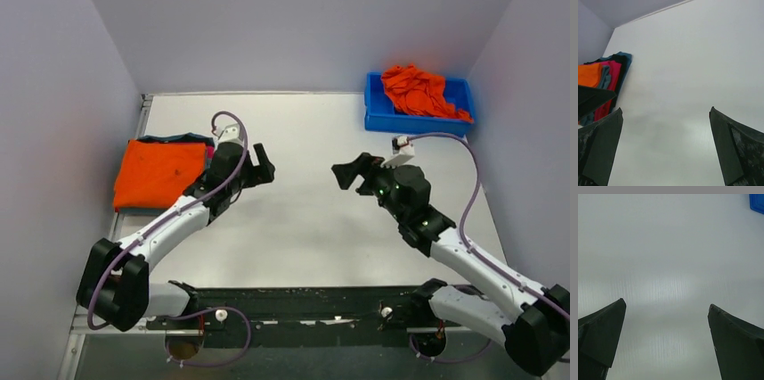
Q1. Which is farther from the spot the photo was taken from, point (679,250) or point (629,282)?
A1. point (679,250)

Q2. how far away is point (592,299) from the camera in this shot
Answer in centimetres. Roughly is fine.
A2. 24

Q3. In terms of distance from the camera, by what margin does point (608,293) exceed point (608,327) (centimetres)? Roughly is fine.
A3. 13

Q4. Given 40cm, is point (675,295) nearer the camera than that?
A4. yep

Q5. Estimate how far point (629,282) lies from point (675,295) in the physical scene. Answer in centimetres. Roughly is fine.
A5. 9

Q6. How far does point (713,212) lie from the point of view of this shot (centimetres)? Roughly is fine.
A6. 37

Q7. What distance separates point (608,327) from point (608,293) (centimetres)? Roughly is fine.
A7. 15

